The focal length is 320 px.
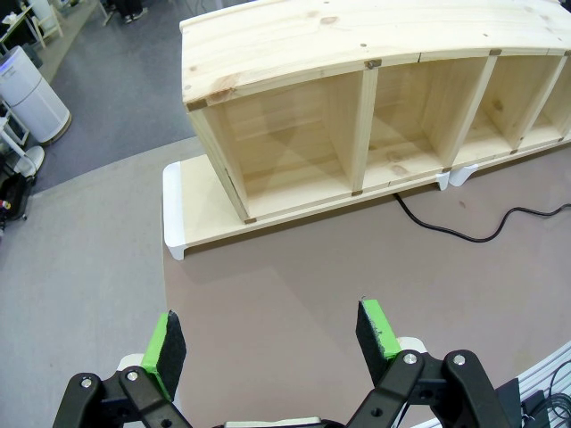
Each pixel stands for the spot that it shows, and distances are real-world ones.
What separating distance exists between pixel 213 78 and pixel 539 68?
1.763ft

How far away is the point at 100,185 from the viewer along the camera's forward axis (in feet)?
5.908

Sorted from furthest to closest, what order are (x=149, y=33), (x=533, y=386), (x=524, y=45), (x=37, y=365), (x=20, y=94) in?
(x=149, y=33) → (x=20, y=94) → (x=37, y=365) → (x=533, y=386) → (x=524, y=45)

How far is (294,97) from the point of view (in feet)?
1.827

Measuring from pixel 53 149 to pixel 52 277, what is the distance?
113.0 cm

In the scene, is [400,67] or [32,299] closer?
[400,67]

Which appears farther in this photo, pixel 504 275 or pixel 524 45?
pixel 504 275

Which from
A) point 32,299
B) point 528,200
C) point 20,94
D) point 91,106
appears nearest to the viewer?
point 528,200

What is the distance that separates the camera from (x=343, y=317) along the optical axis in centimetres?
51.3

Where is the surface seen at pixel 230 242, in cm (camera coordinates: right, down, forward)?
(-10.3, 4.6, 60.2)

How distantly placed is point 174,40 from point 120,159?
139.8cm

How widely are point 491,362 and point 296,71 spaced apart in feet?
1.768

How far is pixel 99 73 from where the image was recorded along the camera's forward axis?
8.093ft

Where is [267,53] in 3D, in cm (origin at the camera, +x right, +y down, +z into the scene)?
(-2.0, -18.1, 32.4)

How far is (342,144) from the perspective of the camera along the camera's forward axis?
0.521 meters

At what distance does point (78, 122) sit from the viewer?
7.062ft

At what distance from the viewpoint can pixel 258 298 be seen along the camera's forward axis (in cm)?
54.6

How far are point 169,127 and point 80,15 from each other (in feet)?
12.672

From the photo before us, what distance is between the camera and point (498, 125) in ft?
1.875

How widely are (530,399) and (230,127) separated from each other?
2.703 feet

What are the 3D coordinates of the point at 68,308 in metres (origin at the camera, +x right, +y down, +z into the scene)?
(-1.184, 0.493, 1.441)

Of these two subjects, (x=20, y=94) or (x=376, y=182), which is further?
(x=20, y=94)

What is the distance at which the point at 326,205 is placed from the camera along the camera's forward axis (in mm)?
551
